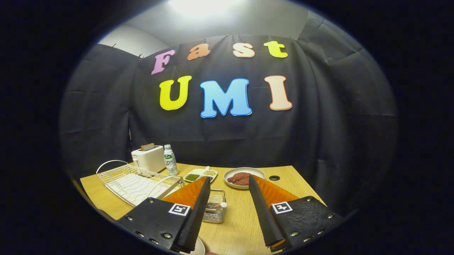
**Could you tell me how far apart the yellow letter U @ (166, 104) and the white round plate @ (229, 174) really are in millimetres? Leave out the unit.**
741

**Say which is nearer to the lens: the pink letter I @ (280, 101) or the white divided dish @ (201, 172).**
white divided dish

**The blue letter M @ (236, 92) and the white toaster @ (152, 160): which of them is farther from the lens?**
blue letter M

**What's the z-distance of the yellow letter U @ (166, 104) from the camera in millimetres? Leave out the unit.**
796

